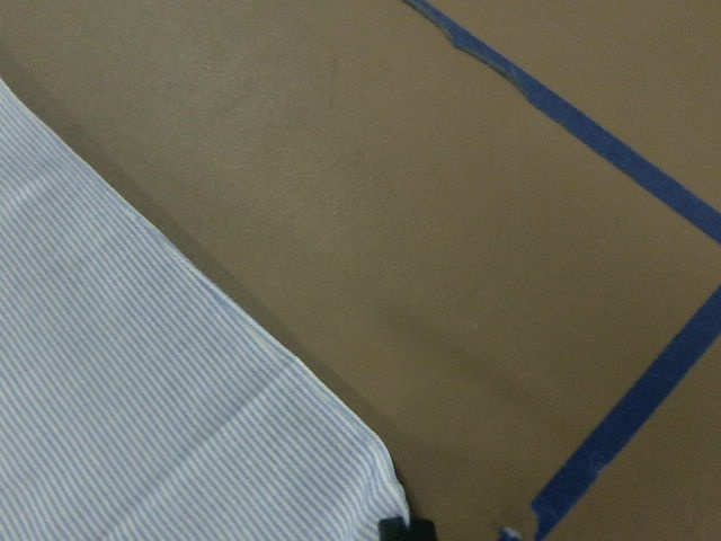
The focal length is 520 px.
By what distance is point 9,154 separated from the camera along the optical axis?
22.8 cm

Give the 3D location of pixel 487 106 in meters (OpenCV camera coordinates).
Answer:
(0.051, -0.066, 0.212)

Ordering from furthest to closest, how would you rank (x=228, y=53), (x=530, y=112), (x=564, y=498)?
1. (x=228, y=53)
2. (x=530, y=112)
3. (x=564, y=498)

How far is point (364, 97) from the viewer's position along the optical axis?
8.66 inches

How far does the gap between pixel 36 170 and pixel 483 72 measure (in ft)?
0.643

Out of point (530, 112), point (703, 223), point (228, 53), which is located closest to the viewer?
point (703, 223)

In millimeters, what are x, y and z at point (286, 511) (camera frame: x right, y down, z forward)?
(-25, 82, 176)

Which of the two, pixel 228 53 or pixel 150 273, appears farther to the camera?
pixel 228 53

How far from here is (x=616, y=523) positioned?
0.165 metres

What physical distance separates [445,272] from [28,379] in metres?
0.163

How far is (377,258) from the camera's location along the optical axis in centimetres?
19.9

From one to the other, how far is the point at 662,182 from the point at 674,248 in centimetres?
2.6

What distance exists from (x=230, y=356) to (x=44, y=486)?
8.0 cm

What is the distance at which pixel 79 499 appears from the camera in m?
0.184

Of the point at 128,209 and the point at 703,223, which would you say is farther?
the point at 128,209

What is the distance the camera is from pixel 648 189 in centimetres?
19.5

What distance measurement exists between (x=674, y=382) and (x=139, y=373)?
19.0 cm

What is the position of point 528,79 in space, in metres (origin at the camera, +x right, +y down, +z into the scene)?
(0.069, -0.078, 0.214)

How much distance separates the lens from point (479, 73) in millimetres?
217

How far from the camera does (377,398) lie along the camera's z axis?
18.5 cm

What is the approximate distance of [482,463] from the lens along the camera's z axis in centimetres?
17.5

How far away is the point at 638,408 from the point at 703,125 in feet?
0.369

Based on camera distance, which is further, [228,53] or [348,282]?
[228,53]
